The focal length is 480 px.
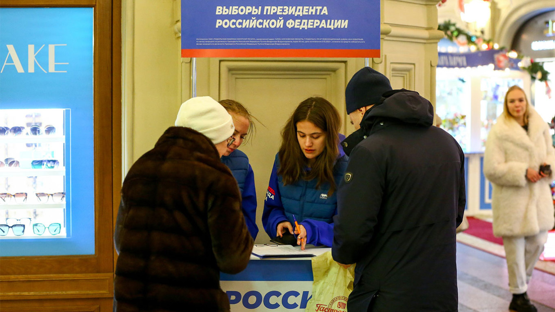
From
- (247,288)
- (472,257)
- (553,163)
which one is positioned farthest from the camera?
(472,257)

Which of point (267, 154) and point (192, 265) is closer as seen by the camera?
point (192, 265)

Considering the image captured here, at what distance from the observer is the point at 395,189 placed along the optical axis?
1.58m

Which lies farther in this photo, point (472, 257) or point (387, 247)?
point (472, 257)

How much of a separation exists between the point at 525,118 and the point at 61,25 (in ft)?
11.9

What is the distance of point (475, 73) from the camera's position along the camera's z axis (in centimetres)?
859

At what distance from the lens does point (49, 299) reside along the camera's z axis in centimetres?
290

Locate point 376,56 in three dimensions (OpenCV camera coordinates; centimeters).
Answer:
(52, -52, 248)

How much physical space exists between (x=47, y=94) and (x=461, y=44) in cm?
748

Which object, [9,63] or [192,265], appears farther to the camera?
[9,63]

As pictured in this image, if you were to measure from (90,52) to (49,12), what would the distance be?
1.10ft

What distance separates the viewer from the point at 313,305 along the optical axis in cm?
193

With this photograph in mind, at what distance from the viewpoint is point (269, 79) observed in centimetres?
293

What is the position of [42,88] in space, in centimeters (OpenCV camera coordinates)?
(-142, -41, 287)

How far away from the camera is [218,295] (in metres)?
1.64

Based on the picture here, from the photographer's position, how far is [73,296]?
2895 mm

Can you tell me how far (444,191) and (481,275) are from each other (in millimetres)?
3809

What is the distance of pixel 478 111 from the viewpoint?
8672mm

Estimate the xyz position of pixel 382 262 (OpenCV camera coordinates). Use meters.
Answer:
(0.36, 0.36, 1.62)

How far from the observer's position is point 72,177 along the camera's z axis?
9.54ft

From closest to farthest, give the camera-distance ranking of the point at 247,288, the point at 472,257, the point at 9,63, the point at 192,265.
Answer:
1. the point at 192,265
2. the point at 247,288
3. the point at 9,63
4. the point at 472,257

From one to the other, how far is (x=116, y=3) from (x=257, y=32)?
1.01 metres

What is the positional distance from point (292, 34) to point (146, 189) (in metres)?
1.26
